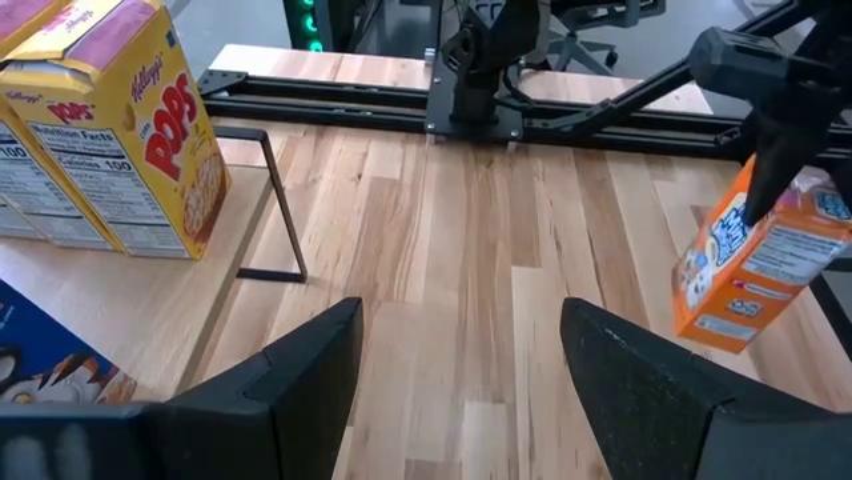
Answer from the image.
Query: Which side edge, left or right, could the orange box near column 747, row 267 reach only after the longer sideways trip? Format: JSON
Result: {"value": "left"}
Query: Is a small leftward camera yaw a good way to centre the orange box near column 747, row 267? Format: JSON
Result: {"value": "no"}
